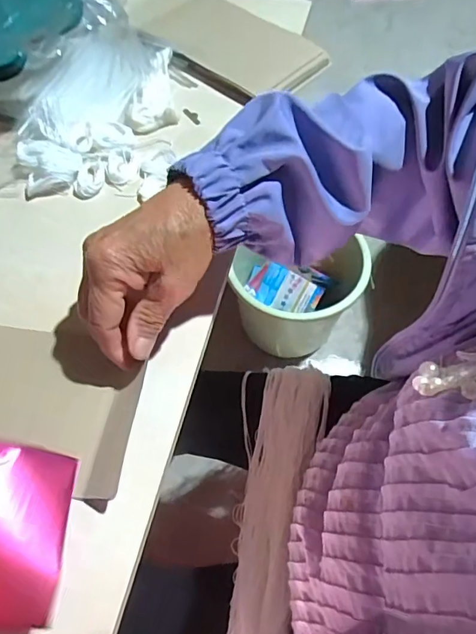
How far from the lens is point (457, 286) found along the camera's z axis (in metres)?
0.304

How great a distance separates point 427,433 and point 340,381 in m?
0.338

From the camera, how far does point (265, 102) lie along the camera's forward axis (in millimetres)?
301

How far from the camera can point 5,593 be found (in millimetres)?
216

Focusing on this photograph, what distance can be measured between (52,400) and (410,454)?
244 mm

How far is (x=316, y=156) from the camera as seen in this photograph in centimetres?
31.4

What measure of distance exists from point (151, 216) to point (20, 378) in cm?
16.3

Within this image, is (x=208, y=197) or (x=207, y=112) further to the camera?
(x=207, y=112)

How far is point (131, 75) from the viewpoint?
47.7cm

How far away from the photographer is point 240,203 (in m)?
0.294

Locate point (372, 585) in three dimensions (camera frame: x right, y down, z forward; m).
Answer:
(0.085, 0.169, 0.289)

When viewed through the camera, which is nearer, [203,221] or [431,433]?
[431,433]

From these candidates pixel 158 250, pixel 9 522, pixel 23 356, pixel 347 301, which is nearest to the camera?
pixel 9 522

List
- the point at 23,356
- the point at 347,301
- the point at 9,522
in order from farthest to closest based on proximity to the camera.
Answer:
1. the point at 347,301
2. the point at 23,356
3. the point at 9,522

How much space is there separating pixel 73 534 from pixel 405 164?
0.332 metres

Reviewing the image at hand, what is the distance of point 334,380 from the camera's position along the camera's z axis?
1.984ft

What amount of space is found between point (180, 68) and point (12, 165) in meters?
0.214

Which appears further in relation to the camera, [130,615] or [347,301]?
[347,301]

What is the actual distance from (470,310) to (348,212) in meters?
0.106

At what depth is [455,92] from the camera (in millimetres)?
303

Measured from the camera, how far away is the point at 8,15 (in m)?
0.460

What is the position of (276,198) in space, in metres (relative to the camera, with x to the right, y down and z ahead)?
(0.025, -0.076, 0.301)

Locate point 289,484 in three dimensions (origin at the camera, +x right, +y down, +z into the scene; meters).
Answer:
(0.058, 0.189, 0.519)
